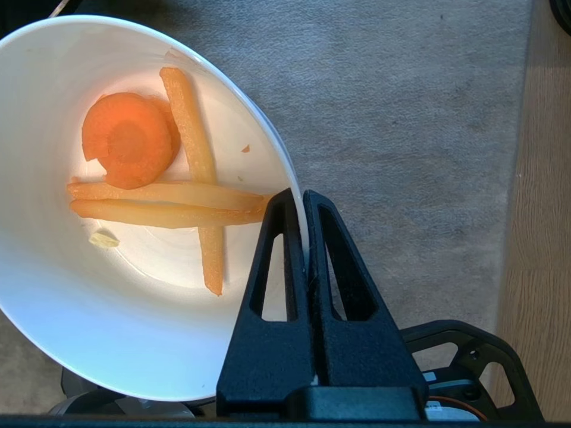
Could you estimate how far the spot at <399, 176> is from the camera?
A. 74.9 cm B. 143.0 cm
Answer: A
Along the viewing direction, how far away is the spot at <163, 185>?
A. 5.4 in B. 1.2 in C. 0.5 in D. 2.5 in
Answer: A
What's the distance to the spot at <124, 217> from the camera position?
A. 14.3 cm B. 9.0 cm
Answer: A
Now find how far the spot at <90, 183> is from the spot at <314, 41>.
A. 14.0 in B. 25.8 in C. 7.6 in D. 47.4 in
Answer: B
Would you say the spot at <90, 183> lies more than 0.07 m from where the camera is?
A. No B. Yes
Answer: B
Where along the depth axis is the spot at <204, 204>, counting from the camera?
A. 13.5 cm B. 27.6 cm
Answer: A
